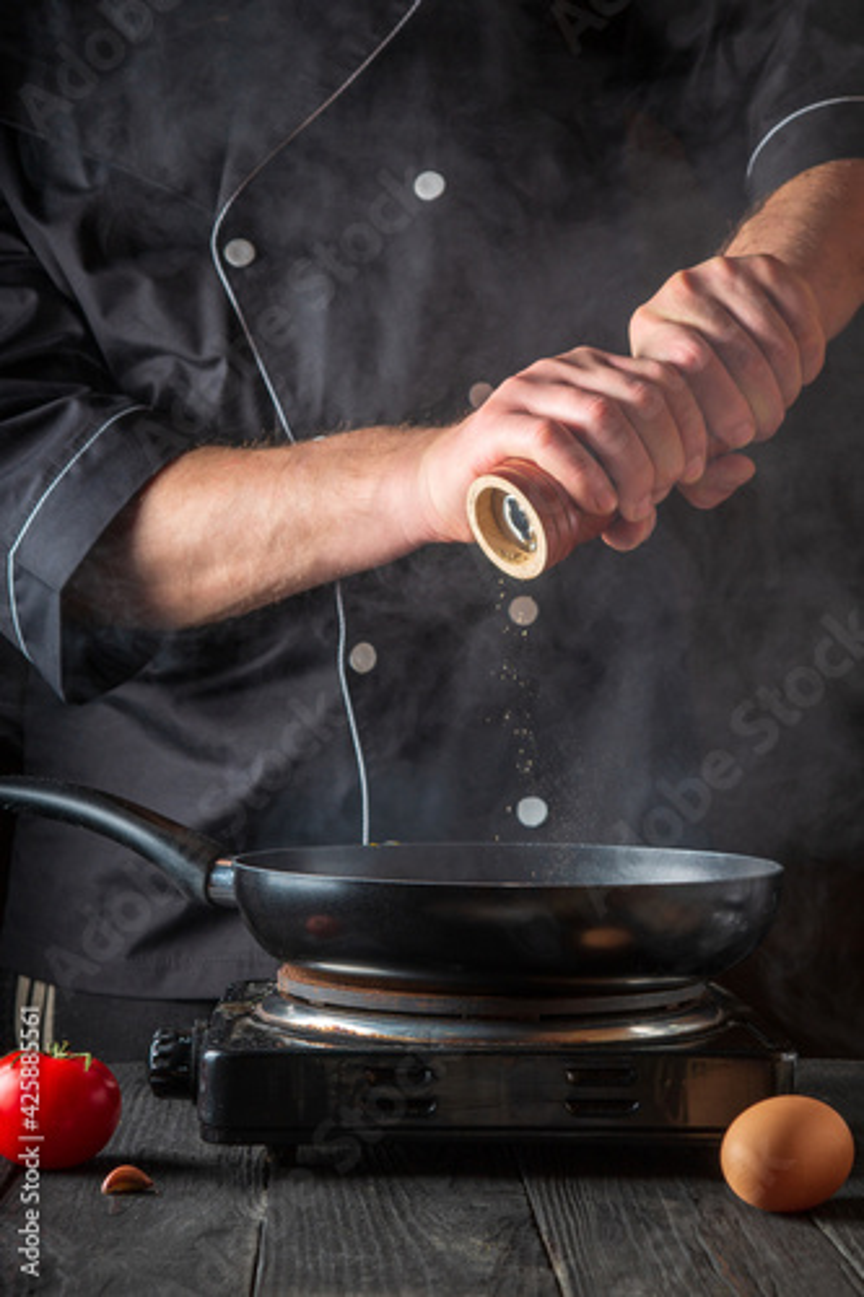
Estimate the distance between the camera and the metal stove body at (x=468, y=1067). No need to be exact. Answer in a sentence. That's 895 mm.
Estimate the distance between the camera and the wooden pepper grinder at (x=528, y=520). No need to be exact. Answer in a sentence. That's 1189 mm.
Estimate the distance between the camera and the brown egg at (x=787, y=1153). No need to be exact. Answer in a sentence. That's 849 mm.
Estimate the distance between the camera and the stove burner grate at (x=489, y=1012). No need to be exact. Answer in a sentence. That's 916 mm.
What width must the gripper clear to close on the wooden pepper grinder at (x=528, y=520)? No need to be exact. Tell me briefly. Roughly 62 mm.
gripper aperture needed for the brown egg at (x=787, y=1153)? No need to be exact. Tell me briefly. Probably around 47 mm.
